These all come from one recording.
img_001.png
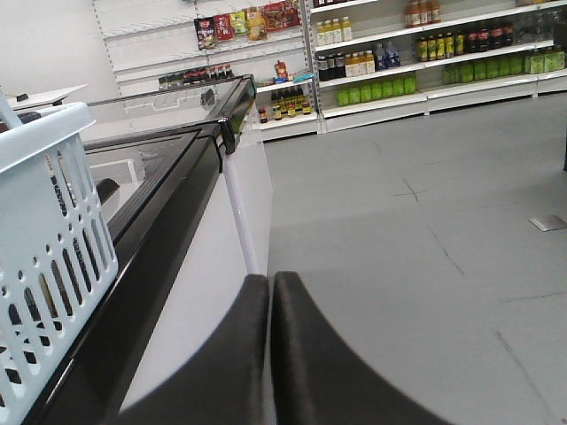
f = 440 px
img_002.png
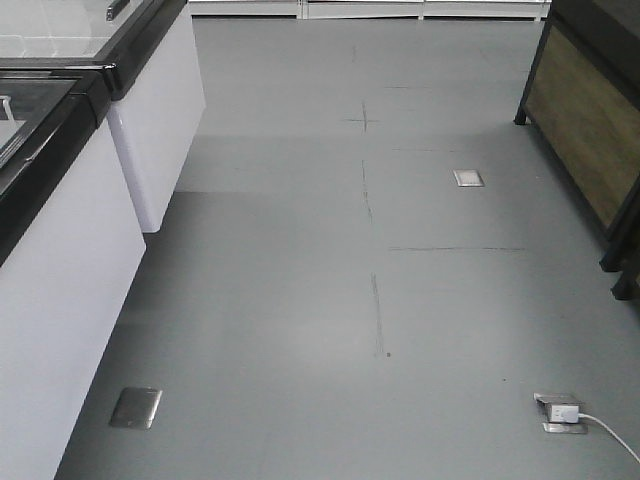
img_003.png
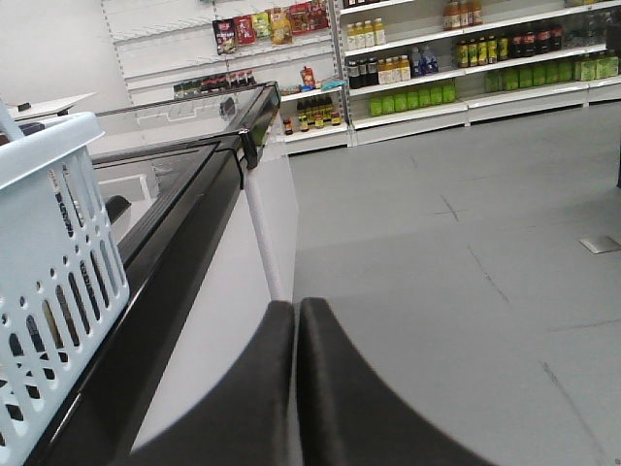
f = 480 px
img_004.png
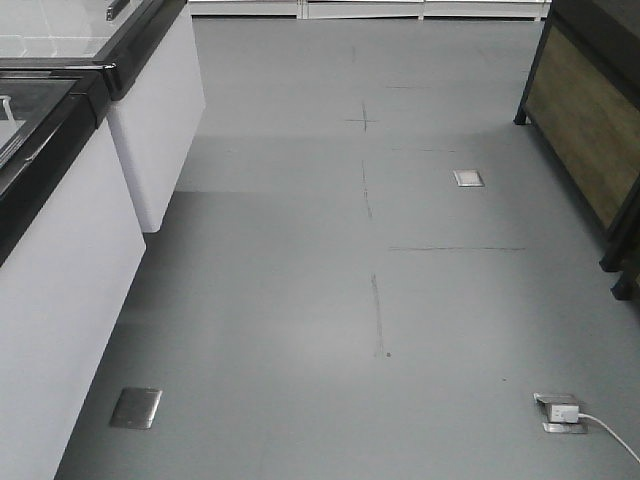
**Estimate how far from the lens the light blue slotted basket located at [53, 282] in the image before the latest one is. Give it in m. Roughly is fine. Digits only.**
0.3

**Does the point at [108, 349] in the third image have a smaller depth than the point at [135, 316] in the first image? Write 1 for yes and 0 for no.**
1

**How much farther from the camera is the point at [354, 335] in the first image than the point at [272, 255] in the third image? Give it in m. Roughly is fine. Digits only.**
0.4

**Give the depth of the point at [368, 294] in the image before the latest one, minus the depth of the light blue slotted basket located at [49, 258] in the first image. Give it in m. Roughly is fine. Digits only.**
1.6

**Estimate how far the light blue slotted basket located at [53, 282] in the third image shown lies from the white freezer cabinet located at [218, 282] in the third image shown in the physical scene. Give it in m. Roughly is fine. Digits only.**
0.4

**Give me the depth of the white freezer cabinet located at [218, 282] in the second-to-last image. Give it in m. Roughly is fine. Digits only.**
0.7

